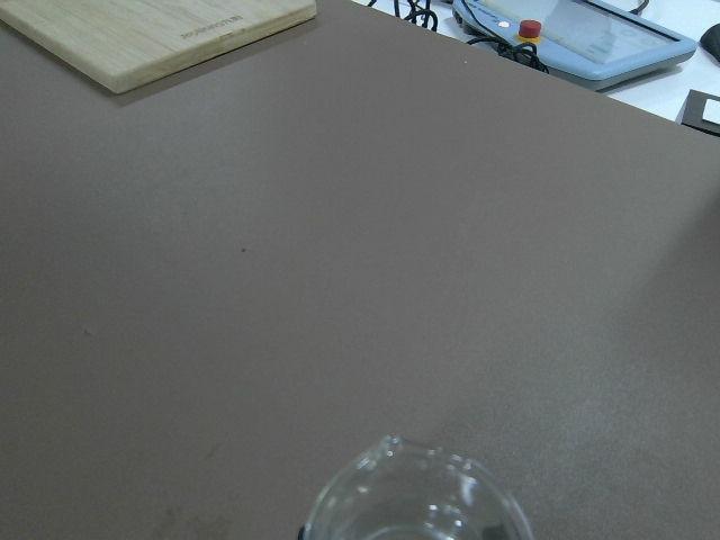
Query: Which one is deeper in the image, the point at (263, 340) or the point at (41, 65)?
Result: point at (41, 65)
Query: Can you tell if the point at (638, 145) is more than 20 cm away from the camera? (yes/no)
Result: Yes
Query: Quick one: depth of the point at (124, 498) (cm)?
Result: 21.5
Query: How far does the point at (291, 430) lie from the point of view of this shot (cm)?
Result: 23.8
